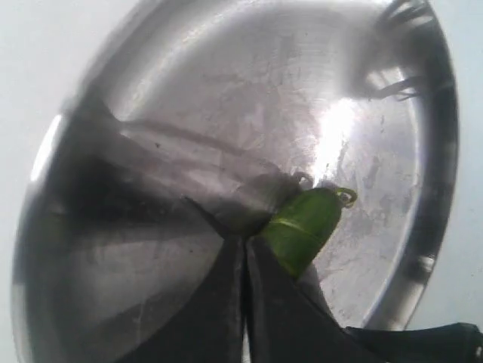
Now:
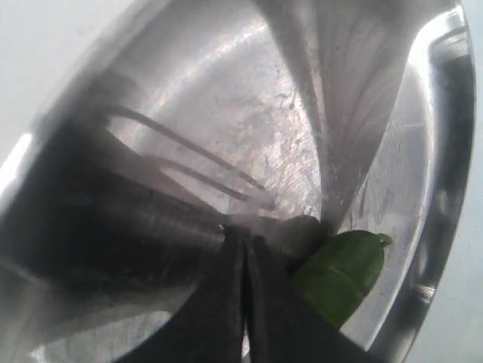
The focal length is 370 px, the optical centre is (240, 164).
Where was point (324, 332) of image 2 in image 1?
on the gripper
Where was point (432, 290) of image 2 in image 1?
[431, 259]
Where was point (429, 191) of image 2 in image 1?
[414, 166]
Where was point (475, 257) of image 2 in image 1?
out of view
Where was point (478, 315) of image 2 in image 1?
out of view
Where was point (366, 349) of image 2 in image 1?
[367, 308]
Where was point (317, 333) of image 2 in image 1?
on the gripper
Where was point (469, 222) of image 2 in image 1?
[472, 202]
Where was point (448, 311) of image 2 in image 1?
[464, 291]
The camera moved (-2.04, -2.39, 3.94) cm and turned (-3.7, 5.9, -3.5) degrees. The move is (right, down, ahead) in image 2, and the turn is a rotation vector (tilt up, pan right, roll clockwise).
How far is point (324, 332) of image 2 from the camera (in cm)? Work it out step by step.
In image 1: it moves with the camera, so can't triangulate
Estimated depth ≈ 6.8 cm
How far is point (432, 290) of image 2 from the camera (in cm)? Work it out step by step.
In image 1: (431, 259)
Lens distortion: small
Corrected for the turn = (431, 259) rotated by (3.7, -5.9, 3.5) degrees = (378, 240)
Shift in x = 378 - 432 = -54 px
Pixels from centre = 378 - 240 = 138 px
Depth = (focal length × move right - pixels from centre × move ahead) / shift = (370 × (-2.04) - 138 × 3.94) / (-54) = (-754.8 - 543.72) / (-54) = -1298.52 / (-54) = 24.0 cm
